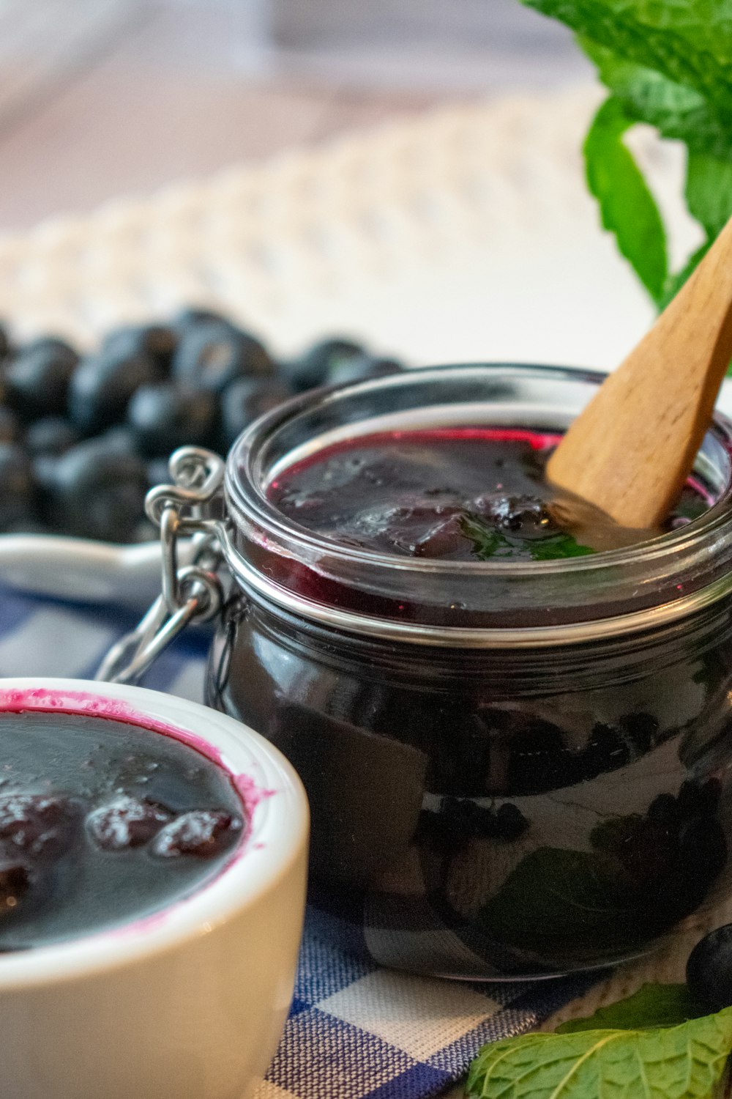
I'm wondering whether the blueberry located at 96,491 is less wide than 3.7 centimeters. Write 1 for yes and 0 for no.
1
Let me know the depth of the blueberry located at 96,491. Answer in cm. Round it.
38 centimeters
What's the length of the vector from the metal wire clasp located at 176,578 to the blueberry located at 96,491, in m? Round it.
0.10 meters
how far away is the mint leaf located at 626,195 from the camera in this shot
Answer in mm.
333 millimeters
